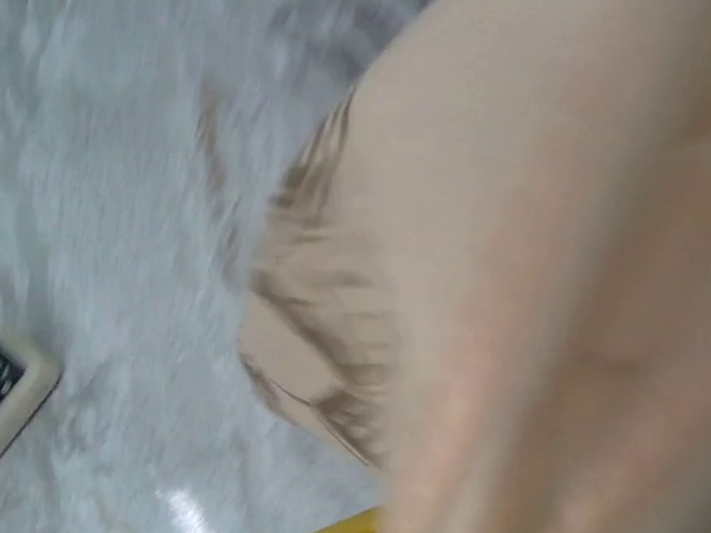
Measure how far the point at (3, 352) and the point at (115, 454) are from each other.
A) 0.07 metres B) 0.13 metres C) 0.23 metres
A

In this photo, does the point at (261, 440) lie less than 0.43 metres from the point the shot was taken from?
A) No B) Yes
B

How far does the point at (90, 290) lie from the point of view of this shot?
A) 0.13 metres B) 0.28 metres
B

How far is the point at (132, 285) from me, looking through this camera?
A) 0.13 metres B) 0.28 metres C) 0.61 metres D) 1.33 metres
B

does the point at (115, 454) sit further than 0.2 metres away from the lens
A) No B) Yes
B

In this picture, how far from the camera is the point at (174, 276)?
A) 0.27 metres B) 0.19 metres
A

